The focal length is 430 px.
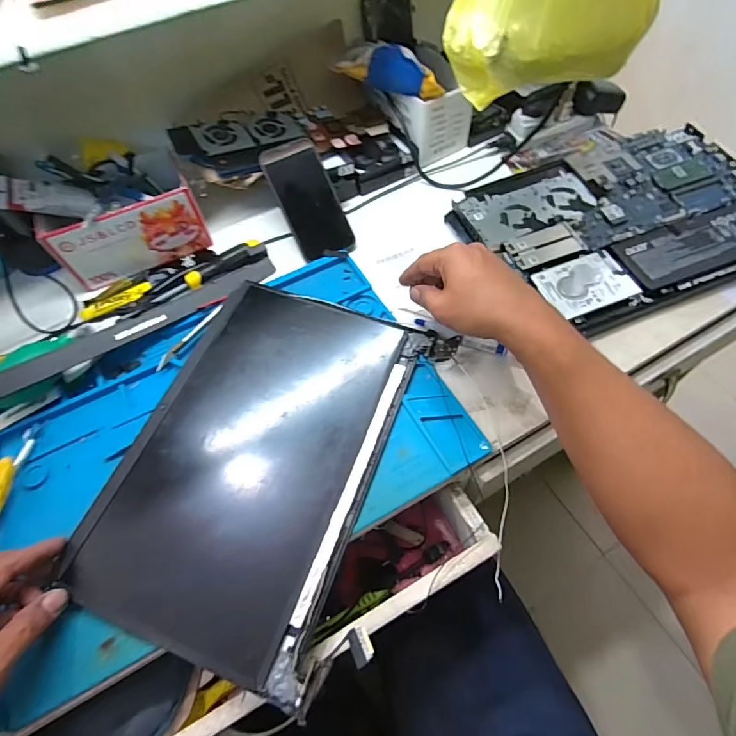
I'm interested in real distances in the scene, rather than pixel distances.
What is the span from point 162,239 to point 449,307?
39.4 centimetres

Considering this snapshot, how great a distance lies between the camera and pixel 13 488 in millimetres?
425

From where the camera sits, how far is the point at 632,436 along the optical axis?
1.040 ft

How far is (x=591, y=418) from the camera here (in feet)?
1.08

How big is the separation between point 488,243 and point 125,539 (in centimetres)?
50.1

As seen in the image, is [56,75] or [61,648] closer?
[61,648]

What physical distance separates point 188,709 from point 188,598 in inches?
4.71

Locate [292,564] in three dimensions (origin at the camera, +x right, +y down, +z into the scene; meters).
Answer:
(-0.066, 0.171, 0.377)

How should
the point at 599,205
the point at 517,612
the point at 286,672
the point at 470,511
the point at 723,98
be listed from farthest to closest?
1. the point at 723,98
2. the point at 599,205
3. the point at 517,612
4. the point at 470,511
5. the point at 286,672

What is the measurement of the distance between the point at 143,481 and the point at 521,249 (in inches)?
19.06

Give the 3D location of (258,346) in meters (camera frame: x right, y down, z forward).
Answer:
(-0.122, -0.024, 0.485)

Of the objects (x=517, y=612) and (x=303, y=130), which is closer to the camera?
(x=517, y=612)

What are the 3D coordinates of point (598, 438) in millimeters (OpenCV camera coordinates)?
(176, 54, 331)

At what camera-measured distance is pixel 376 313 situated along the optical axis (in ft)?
1.69

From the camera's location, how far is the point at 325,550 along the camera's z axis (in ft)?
1.24

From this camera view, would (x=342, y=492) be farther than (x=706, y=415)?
No

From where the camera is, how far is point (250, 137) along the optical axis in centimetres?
57.8

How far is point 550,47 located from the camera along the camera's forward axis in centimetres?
36.6

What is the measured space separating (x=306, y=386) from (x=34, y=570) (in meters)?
0.29

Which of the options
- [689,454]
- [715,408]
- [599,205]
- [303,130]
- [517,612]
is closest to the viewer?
[689,454]

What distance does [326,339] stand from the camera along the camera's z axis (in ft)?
1.60

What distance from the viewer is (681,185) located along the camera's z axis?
1.825 feet

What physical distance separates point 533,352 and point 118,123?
0.62 m
